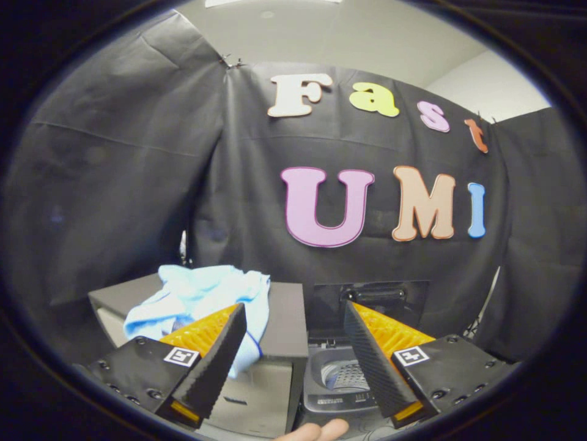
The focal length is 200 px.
distance camera to the grey cabinet at (x=287, y=318): 27.6 cm
distance camera to the washing machine at (x=342, y=376): 36.4 cm
distance camera to the point at (x=432, y=217): 62.4 cm
distance camera to the point at (x=269, y=247): 66.8 cm
distance camera to the point at (x=365, y=181): 63.3 cm
distance camera to the point at (x=322, y=146): 64.9 cm
the point at (x=278, y=271) depth: 66.8 cm
